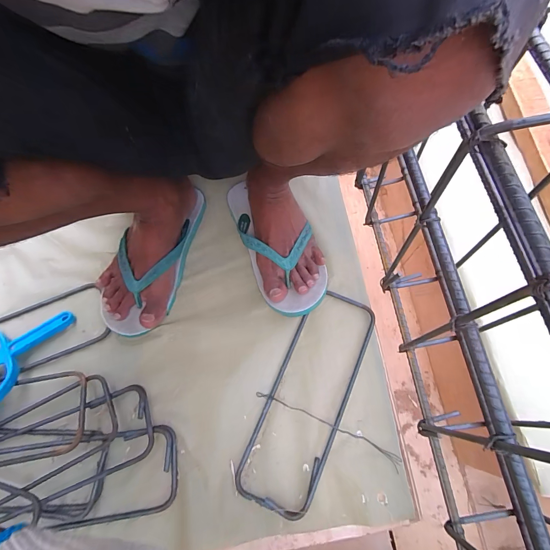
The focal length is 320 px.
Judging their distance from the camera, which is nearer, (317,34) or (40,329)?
(317,34)

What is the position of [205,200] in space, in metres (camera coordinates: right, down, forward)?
(-0.120, -0.129, 0.583)

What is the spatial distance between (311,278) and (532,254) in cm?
31.6

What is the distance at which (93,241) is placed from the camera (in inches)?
22.94

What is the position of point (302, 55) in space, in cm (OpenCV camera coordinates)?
(1.1, -8.8, 13.2)

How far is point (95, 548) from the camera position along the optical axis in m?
0.18

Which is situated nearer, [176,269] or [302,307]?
[302,307]

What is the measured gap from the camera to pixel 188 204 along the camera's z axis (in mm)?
551

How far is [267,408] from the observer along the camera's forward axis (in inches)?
17.46

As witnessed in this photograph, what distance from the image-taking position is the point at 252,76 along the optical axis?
0.20 m

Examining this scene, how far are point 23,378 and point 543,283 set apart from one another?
59.3cm

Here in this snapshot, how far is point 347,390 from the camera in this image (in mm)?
441

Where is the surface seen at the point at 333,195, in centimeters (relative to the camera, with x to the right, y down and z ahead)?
(10.4, -13.8, 56.4)

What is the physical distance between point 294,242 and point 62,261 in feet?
1.28

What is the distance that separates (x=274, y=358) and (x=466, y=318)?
0.932ft

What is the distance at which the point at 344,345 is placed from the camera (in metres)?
0.47

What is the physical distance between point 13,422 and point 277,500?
359 mm

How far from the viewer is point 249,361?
470 millimetres

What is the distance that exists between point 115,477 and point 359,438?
0.32 m

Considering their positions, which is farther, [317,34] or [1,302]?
[1,302]

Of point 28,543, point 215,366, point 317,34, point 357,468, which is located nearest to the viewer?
point 317,34

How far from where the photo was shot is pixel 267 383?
17.95 inches

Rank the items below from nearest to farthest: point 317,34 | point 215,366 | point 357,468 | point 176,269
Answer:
point 317,34 → point 357,468 → point 215,366 → point 176,269
